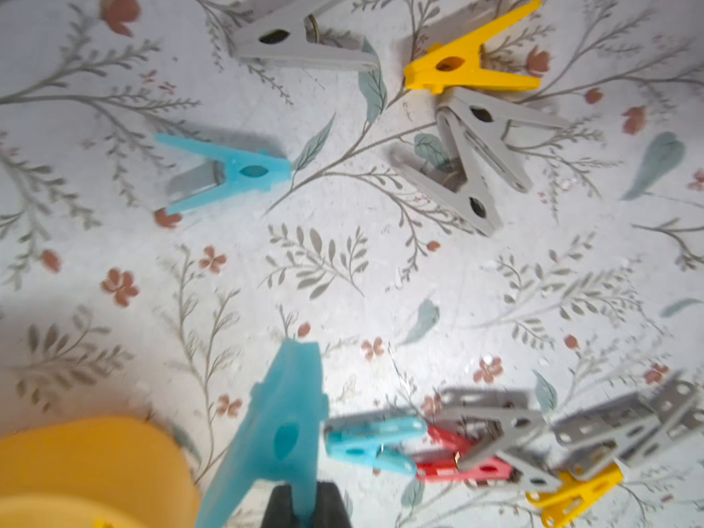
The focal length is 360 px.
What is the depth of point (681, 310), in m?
0.202
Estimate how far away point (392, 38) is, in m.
0.153
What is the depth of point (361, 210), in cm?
17.3
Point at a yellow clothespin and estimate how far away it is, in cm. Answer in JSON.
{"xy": [570, 501], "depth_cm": 23.1}
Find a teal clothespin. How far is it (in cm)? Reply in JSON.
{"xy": [354, 444], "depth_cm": 19.9}
